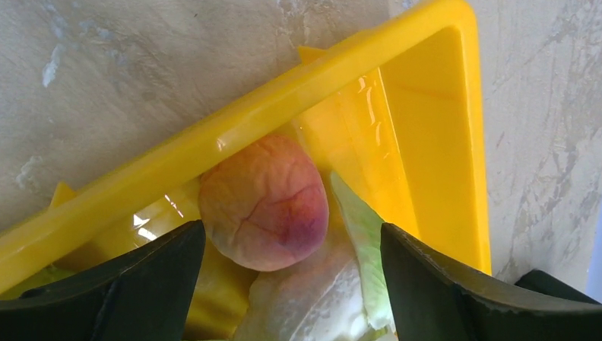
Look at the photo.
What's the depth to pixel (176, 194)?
177 millimeters.
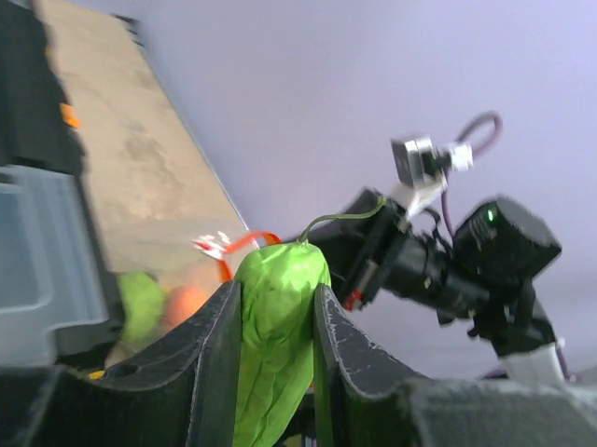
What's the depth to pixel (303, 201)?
813 millimeters.
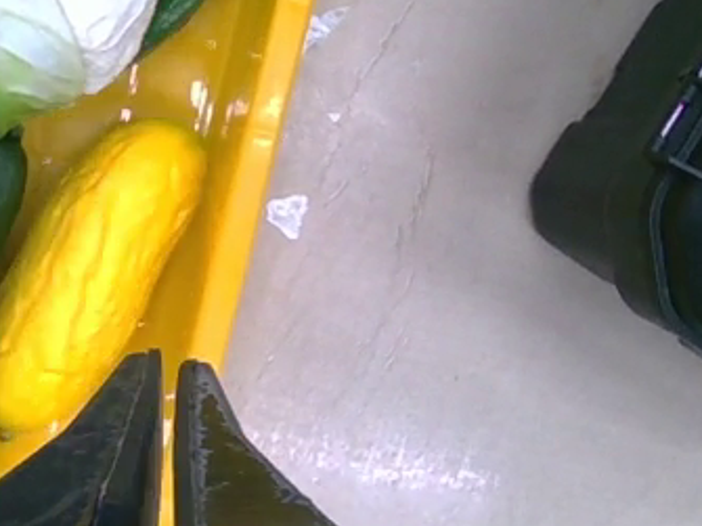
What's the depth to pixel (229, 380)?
358 millimeters.
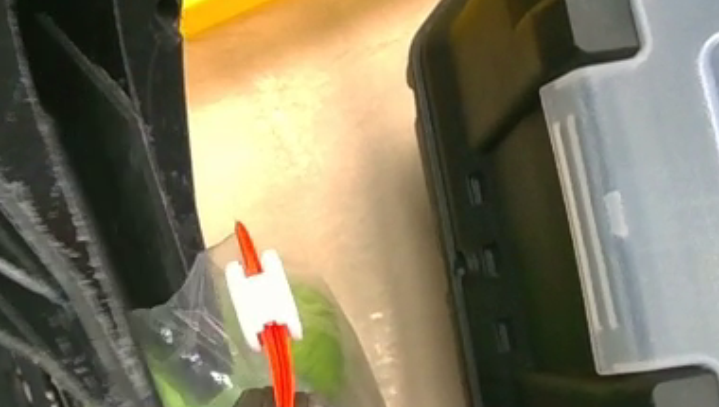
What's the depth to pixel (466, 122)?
274 millimeters.
